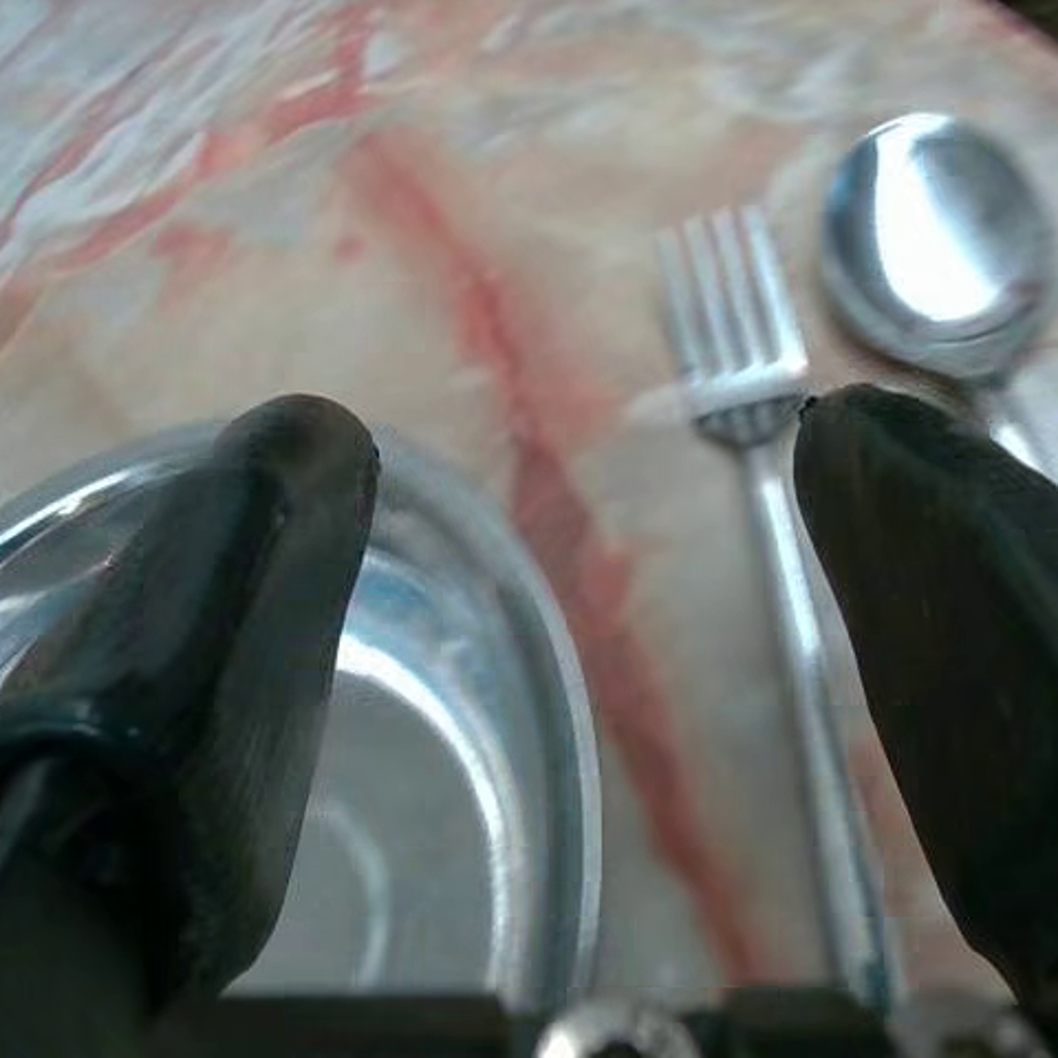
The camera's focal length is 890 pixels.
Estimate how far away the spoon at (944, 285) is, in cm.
17.3
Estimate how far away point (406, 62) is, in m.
0.329
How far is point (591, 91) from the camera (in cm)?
27.1
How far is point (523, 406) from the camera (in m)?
0.195
